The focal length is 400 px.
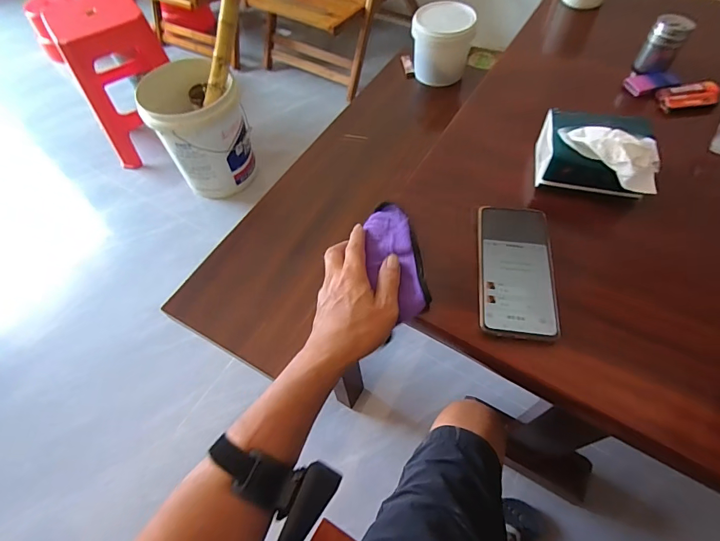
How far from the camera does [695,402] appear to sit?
388 millimetres

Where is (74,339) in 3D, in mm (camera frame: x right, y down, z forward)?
(-828, 200, 1170)

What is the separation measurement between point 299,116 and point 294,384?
165.1cm

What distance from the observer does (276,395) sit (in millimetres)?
360

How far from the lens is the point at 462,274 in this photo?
1.489ft

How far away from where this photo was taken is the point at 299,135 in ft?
5.696

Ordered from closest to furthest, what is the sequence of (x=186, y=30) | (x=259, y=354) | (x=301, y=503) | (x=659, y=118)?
(x=301, y=503) → (x=659, y=118) → (x=259, y=354) → (x=186, y=30)

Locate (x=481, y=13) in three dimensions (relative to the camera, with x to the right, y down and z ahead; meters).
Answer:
(0.551, -1.161, 1.825)

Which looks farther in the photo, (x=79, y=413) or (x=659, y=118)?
(x=79, y=413)

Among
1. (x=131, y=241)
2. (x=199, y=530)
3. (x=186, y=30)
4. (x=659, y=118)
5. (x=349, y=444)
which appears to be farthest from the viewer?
(x=186, y=30)

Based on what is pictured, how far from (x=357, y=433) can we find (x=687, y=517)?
0.738 meters

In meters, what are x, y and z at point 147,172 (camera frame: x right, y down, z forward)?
(-0.873, -0.404, 1.662)

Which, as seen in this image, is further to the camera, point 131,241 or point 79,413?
point 131,241

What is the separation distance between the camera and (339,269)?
1.421 ft

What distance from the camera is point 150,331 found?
1192 millimetres

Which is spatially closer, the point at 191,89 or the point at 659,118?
the point at 659,118

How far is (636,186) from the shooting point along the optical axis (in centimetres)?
44.9

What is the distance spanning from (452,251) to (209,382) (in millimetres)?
937

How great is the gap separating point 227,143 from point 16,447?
1093 mm

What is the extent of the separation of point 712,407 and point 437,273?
0.955ft

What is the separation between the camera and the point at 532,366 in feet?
1.284

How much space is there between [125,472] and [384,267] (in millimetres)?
1128

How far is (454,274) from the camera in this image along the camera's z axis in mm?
457
